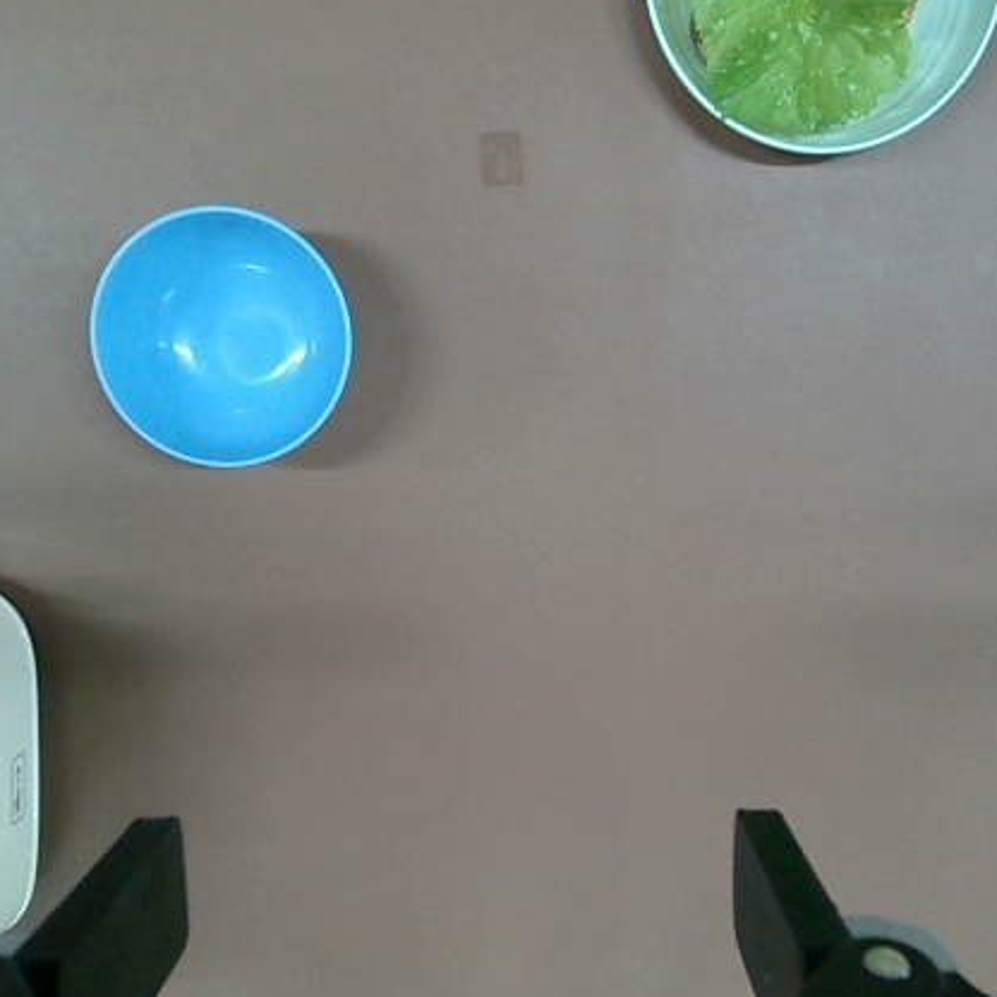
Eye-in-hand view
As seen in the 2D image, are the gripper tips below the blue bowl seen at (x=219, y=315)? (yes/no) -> yes
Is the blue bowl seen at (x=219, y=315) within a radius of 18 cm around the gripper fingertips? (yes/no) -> no
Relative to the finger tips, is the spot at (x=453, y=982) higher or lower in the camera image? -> lower
